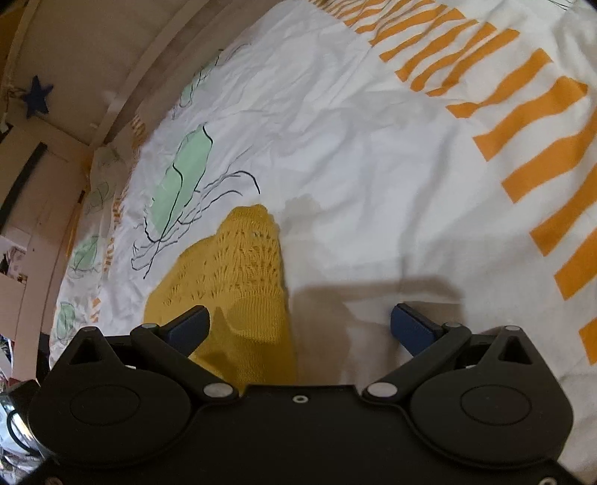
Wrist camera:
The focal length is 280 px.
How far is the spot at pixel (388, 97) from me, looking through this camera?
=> The spot at pixel (388, 97) sits about 0.174 m away.
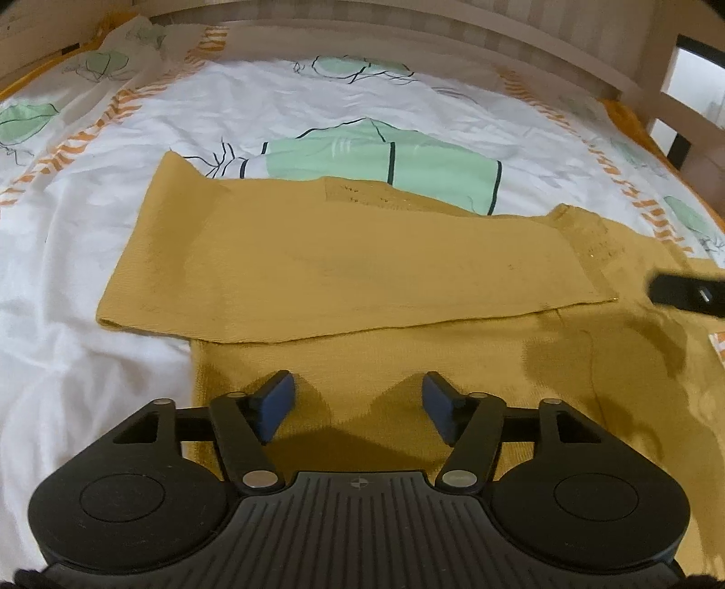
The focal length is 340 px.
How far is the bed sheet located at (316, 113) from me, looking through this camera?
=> The bed sheet located at (316, 113) sits about 0.377 m away.
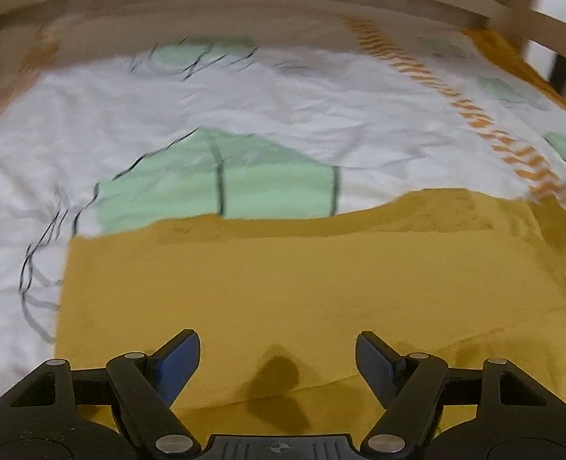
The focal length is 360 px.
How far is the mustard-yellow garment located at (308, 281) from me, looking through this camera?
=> The mustard-yellow garment located at (308, 281) sits about 0.235 m away.
